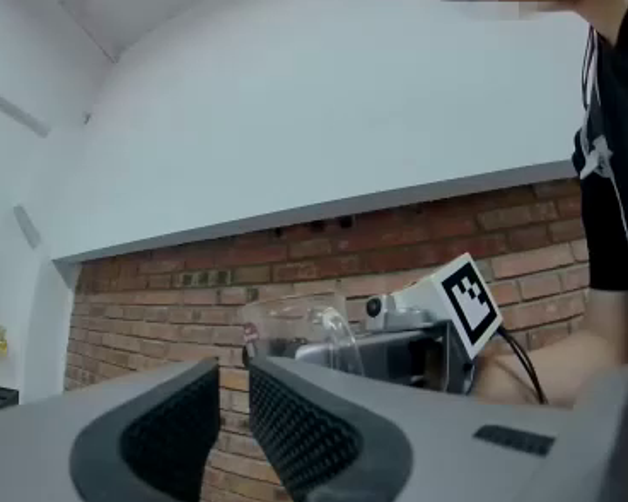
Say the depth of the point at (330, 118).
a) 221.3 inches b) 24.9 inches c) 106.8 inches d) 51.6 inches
b)
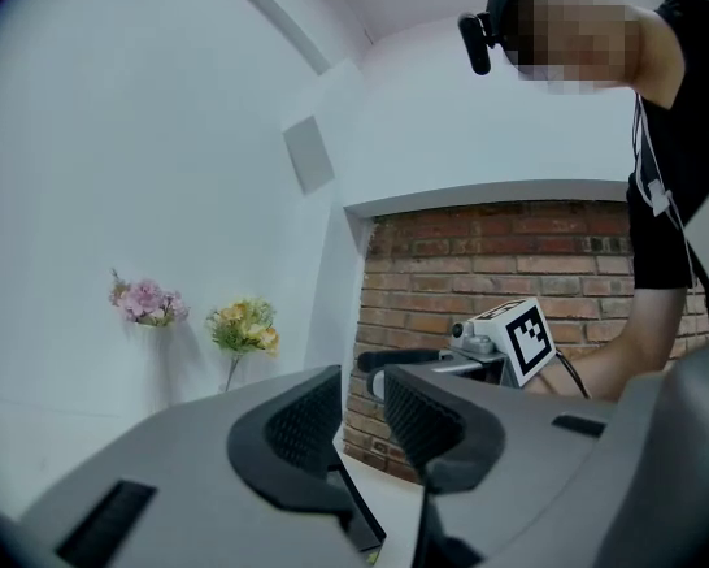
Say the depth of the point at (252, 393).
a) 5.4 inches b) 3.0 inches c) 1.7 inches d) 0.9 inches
b)
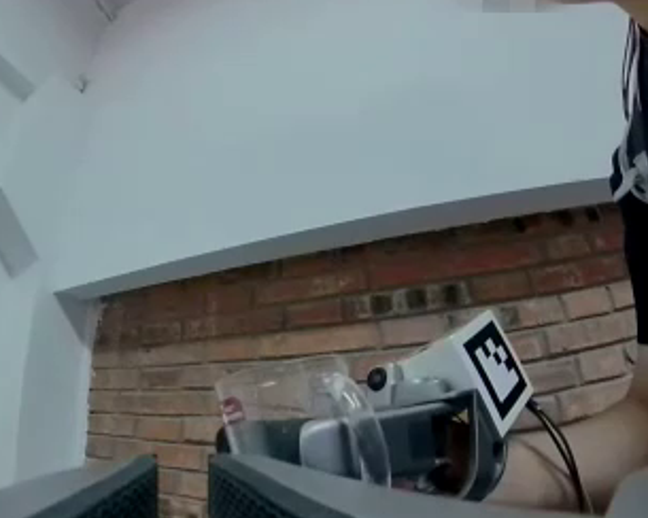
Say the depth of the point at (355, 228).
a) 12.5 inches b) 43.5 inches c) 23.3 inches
c)
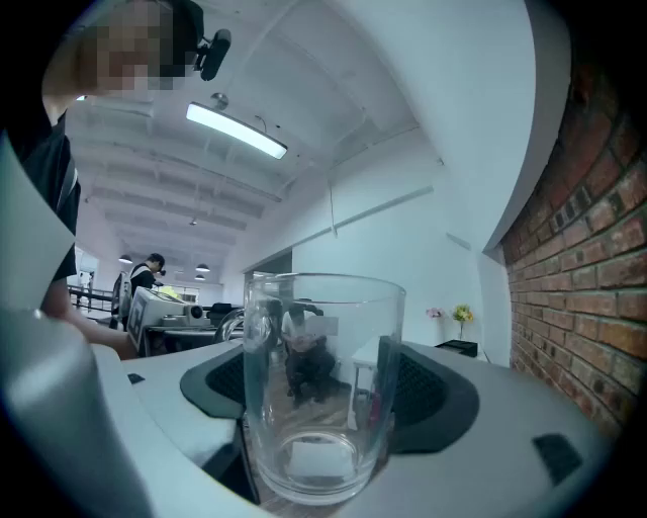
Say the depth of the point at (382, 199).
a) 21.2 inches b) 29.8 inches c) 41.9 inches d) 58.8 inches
d)
